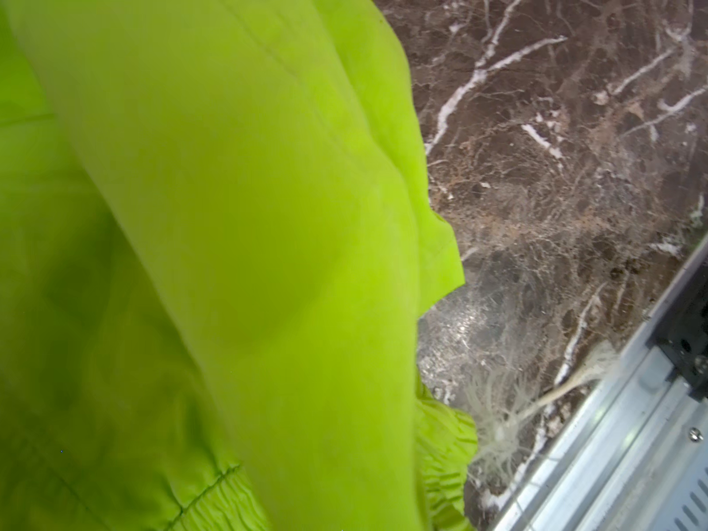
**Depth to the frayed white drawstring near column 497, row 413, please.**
~201 millimeters

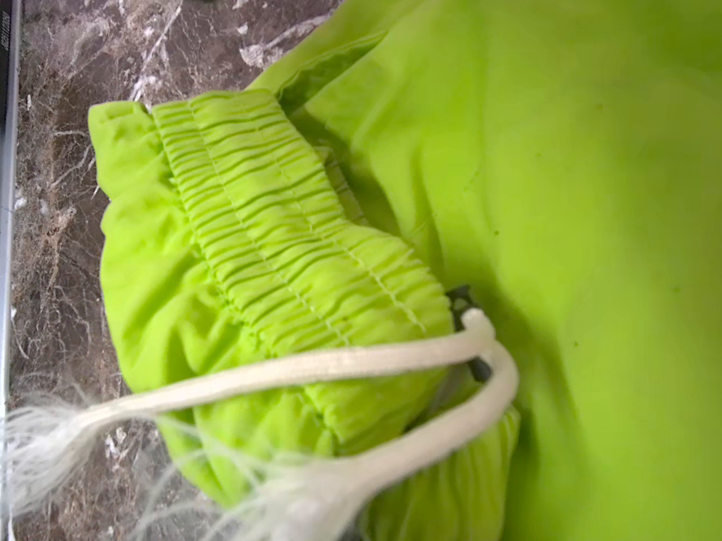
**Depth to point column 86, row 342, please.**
~184 millimeters

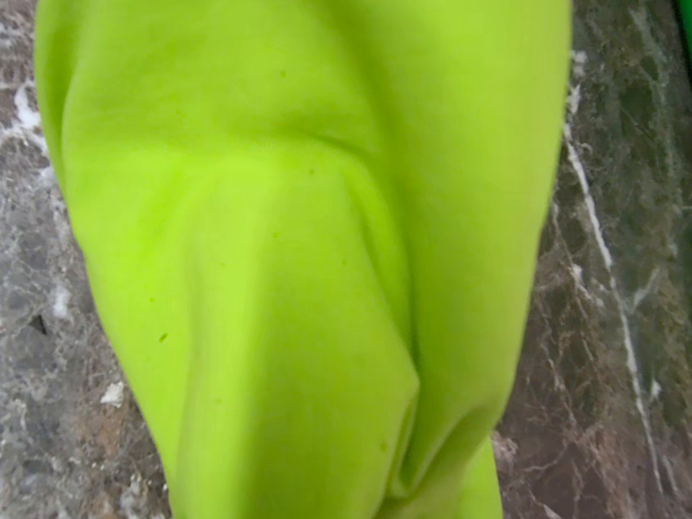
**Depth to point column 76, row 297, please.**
~124 millimeters

